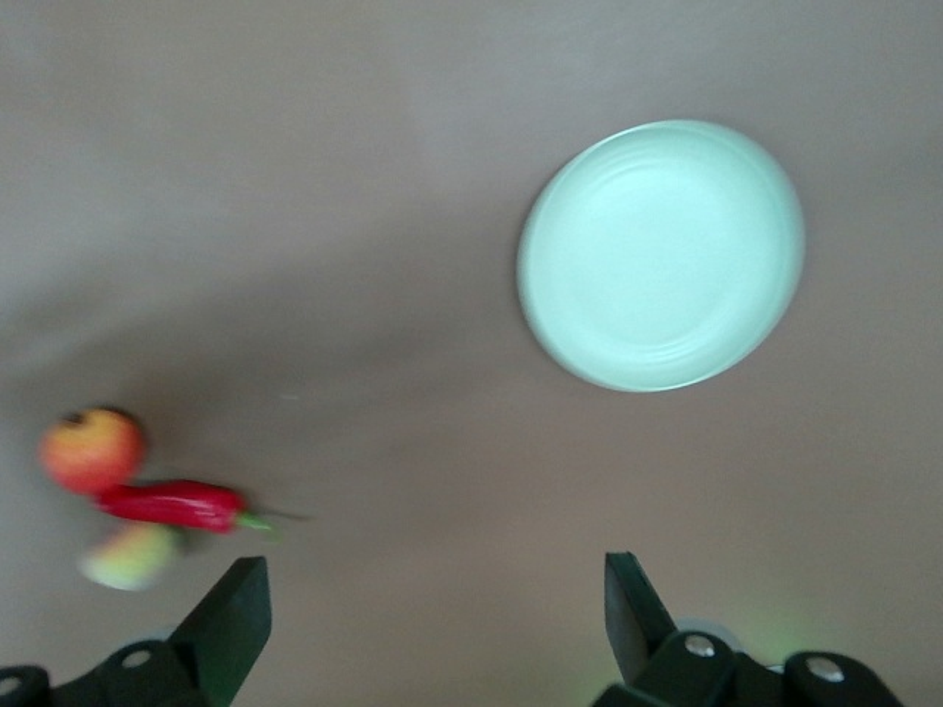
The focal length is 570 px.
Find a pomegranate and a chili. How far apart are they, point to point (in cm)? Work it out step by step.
Pomegranate: pixel (90, 451), depth ≈ 52.3 cm
Chili: pixel (179, 507), depth ≈ 55.8 cm
Difference across the image ≈ 8.8 cm
Depth difference = 55.8 − 52.3 = 3.5 cm
Distance = √(difference across the image² + depth difference²) = √(8.8² + 3.5²) = 9.5 cm
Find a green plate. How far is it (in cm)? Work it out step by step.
Position in the image: (665, 252)
Edges: (611, 137), (710, 377)
Size in the image = √((710 − 611)² + (377 − 137)²) = 260 px
Actual size ≈ 22.3 cm
Depth = focal length × actual size ÷ size in the image = 570 × 22.3 ÷ 260 = 48.9 cm
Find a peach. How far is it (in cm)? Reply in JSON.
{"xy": [131, 557], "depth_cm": 55.2}
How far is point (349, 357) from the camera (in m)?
0.535
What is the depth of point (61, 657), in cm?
67.4
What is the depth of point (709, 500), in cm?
57.4
